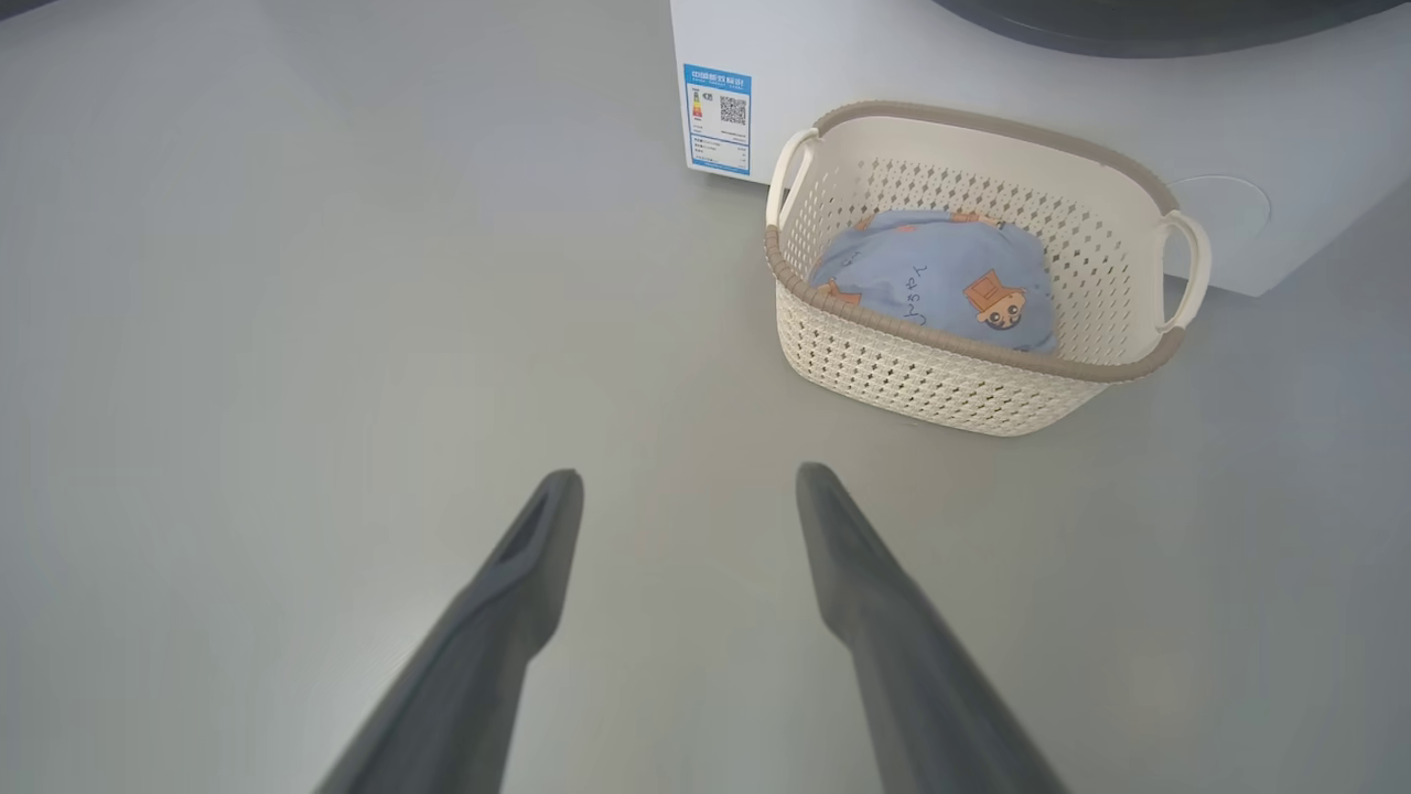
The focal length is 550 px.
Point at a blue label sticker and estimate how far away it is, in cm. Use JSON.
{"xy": [715, 119], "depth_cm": 51.7}
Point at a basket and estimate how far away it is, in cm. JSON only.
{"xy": [915, 376], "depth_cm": 38.7}
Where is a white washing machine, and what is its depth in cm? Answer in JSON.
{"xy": [883, 55], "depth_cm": 41.4}
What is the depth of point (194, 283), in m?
0.572
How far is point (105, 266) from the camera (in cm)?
59.9
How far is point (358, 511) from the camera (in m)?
0.444
